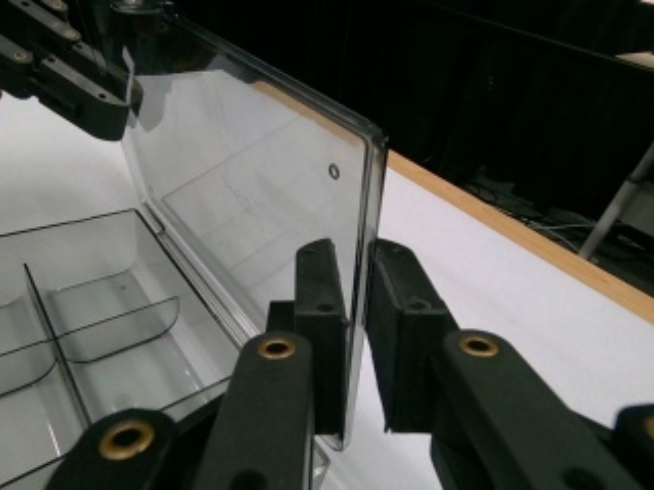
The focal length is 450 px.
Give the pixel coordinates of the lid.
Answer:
[240,164]

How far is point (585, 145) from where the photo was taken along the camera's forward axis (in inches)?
65.91

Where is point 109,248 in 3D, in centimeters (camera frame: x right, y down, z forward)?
(-12.7, 0.2, 25.5)

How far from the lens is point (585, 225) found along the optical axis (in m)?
1.795

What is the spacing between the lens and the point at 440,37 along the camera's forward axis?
141.3 centimetres

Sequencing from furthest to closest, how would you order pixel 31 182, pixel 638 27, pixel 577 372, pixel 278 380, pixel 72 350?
pixel 638 27
pixel 31 182
pixel 577 372
pixel 72 350
pixel 278 380

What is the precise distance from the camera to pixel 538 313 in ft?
1.067

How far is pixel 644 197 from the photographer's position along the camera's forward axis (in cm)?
147.3

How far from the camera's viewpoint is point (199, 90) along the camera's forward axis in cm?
15.6

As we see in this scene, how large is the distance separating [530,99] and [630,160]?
1.355 ft

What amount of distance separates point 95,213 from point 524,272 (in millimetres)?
334

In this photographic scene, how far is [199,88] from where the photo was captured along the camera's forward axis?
0.156 m

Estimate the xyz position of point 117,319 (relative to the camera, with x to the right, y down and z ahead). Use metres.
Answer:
(-0.102, 0.036, 0.213)

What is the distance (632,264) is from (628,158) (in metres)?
0.564

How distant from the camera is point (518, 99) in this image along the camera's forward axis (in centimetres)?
174.0

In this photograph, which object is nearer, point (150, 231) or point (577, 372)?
point (150, 231)

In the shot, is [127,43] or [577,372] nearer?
[127,43]

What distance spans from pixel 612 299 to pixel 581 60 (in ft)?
2.507
